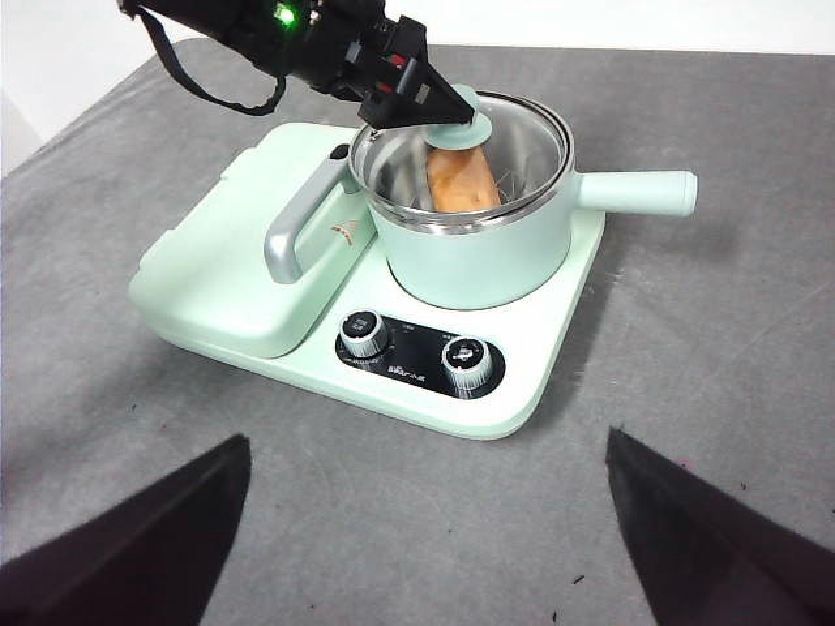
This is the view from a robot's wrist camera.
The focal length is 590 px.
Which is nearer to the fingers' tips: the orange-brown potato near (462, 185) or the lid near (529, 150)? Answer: The orange-brown potato
